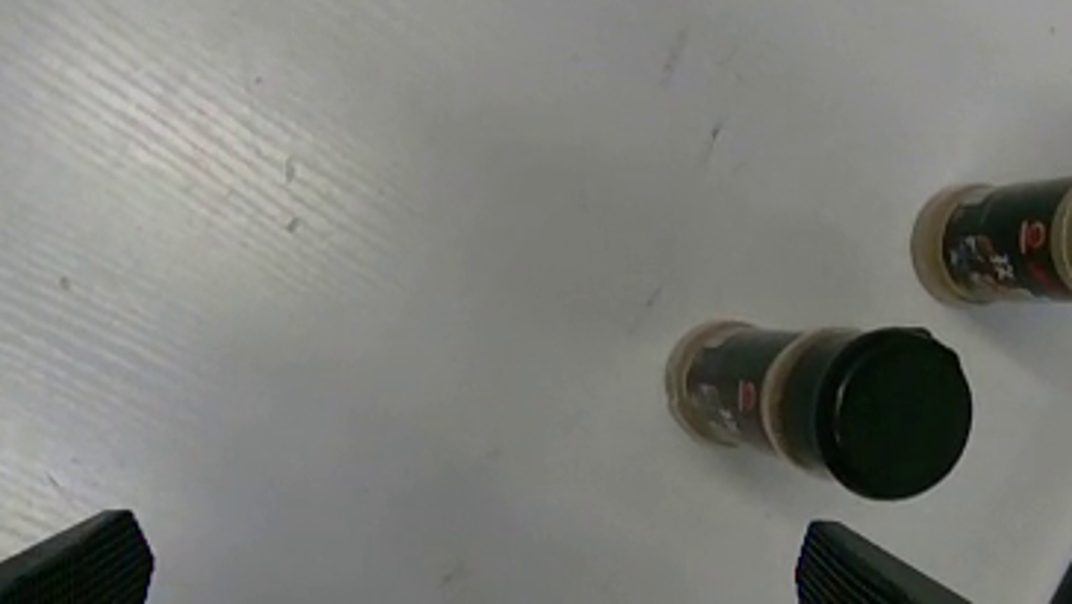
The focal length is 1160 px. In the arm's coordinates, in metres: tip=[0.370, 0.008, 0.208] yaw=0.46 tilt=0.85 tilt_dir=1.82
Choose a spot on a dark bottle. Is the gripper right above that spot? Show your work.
Dark bottle: pixel (864, 408)
Going straight down, the gripper lands at: (341, 424)
Gap right in the image ≈ 0.110 m
Gap up in the image ≈ 0.011 m
Image right, in the arm's axes = (cos(yaw), sin(yaw)) = (cos(0.46), sin(0.46)) = (0.896, 0.444)
Image up, in the arm's axes = (-sin(yaw), cos(yaw)) = (-0.444, 0.896)
Move = gap right × image right + gap up × image up = 0.110 × (0.896, 0.444) + 0.011 × (-0.444, 0.896) = (0.094, 0.059) m
Goal = tip + move = (0.370, 0.008) + (0.094, 0.059) = (0.464, 0.067) m
Distance to move = √(0.094² + 0.059²) = 0.111 m
Lined up (within 0.02 m)? 0.111 ≥ 0.02, so no
